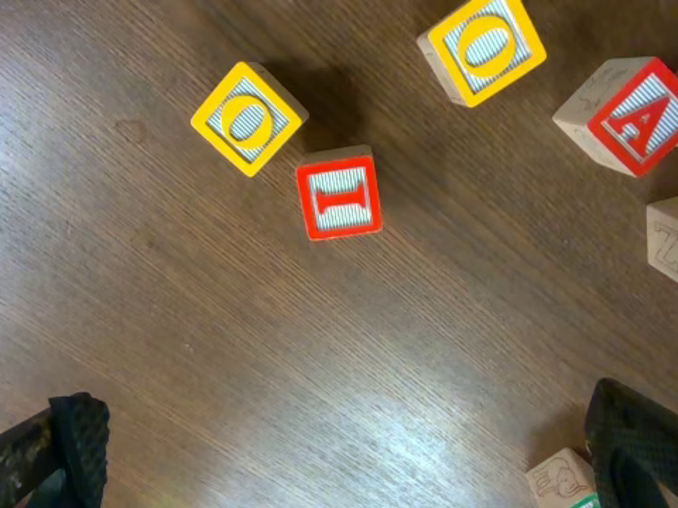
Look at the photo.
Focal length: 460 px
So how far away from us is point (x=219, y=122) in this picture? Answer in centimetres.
16.6 cm.

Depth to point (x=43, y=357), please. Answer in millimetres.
245 mm.

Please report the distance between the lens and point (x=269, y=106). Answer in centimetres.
16.3 cm.

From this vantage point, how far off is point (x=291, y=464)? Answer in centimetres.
26.4 cm.

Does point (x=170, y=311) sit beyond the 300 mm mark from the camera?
No.

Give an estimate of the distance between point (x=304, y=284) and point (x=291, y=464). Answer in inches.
4.6 in.

